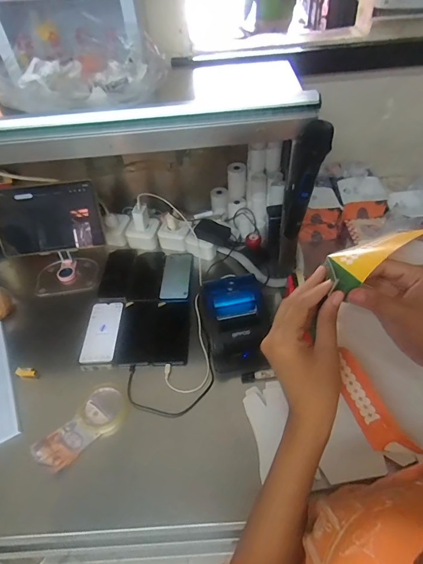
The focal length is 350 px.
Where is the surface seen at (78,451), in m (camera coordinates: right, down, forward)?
(-0.234, 0.299, 0.629)

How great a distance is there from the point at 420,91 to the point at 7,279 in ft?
4.15

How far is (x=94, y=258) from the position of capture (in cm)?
96.8

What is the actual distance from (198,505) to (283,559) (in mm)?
388

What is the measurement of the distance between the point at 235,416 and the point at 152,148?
0.51 metres

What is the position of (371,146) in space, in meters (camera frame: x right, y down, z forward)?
(0.461, -0.389, 1.018)

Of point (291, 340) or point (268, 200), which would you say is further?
point (268, 200)

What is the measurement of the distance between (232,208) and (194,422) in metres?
0.56

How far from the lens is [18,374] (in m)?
0.74

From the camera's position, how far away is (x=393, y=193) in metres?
0.92

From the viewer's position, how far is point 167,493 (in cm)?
66.9

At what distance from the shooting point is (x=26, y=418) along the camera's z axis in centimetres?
74.3

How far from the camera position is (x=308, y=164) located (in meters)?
0.60

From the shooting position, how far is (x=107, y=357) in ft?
2.48

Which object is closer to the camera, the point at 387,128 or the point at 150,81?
the point at 150,81

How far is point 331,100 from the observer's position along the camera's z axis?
914 millimetres

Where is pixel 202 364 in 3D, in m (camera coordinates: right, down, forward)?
(-0.018, 0.170, 0.735)

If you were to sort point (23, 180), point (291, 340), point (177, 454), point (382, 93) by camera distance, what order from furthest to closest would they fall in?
1. point (382, 93)
2. point (23, 180)
3. point (177, 454)
4. point (291, 340)

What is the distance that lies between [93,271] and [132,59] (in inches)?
21.29

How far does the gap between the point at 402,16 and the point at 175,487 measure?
1.08 m

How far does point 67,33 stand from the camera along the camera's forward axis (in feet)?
2.17

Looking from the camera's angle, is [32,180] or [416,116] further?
[416,116]

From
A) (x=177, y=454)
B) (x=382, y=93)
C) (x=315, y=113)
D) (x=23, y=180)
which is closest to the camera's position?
(x=315, y=113)
